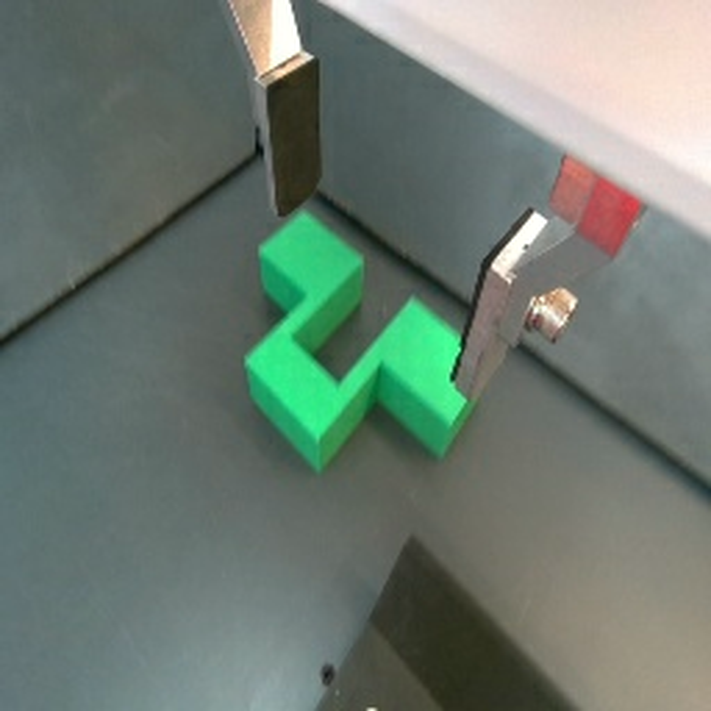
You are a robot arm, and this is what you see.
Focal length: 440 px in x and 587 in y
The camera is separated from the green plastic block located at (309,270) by 0.297 m.
